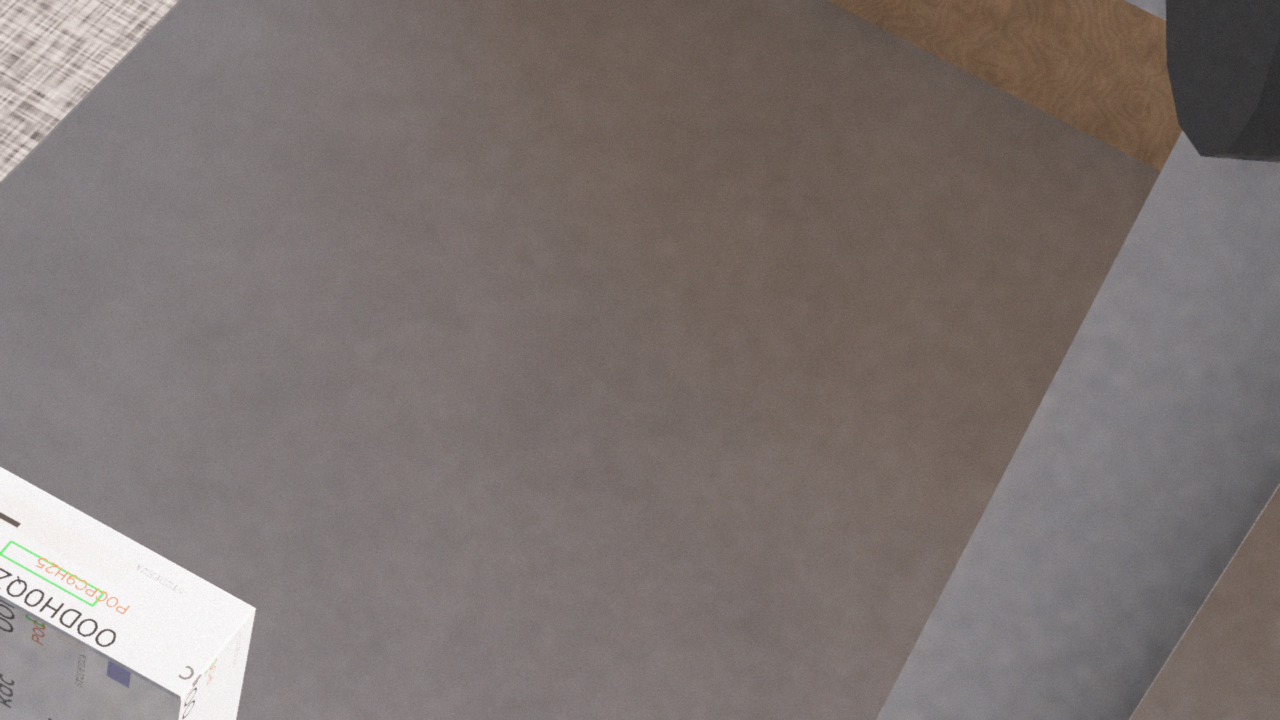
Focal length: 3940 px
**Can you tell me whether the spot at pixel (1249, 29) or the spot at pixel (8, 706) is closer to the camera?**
The spot at pixel (1249, 29) is the nearer one.

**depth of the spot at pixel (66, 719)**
Maybe 110.9 cm.

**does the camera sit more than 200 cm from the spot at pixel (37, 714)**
no

